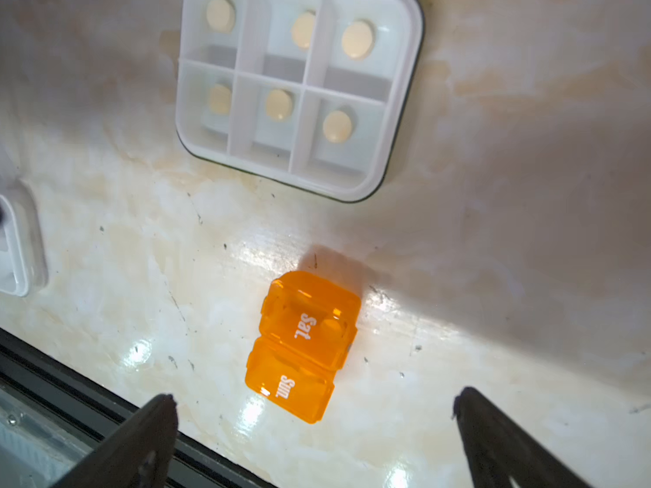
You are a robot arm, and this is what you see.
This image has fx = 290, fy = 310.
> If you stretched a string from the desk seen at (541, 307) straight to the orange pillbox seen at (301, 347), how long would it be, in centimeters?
9.9
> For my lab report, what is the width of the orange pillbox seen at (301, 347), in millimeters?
41
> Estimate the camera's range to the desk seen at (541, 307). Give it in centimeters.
11.6
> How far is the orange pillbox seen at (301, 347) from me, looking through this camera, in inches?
5.0
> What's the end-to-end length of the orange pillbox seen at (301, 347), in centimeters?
5.9
